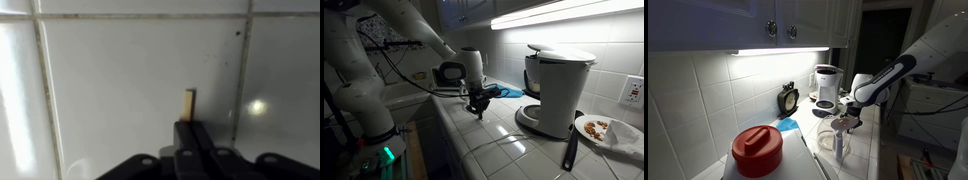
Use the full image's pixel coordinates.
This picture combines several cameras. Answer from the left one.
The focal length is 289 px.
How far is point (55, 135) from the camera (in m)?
0.18
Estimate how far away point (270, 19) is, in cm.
14.5
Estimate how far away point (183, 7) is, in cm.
14.6
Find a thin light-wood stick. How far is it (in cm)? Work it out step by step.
Pixel: (188, 104)
Endpoints: (186, 121), (192, 88)
Size in the image = sqrt((192 - 186)**2 + (121 - 88)**2) = 34 px
Physical size ~ 2.0 cm
Depth = focal length * physical size / size in the image = 289 * 2.0 / 34 = 17.0 cm
